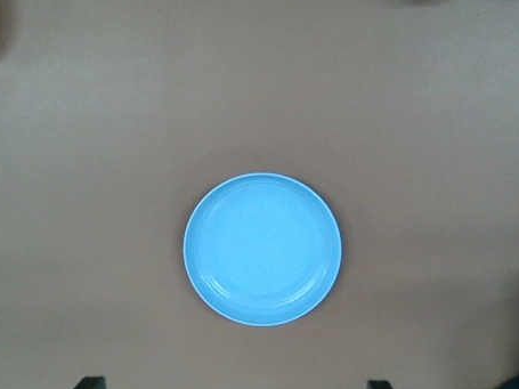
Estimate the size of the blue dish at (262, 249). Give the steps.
Actual size ≈ 20.2 cm
Opposite edges: (183, 249), (341, 249)
Size in pixels = 341 - 183 = 158 px
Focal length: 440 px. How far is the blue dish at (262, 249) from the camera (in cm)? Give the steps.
Distance = focal length · actual size / size in pixels = 440 · 20.2 / 158 = 56.3 cm
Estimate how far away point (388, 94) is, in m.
0.54
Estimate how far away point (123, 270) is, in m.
0.59
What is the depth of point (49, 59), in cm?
53.7
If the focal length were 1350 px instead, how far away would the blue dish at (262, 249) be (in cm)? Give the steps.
Distance = focal length · actual size / size in pixels = 1350 · 20.2 / 158 = 172.6 cm
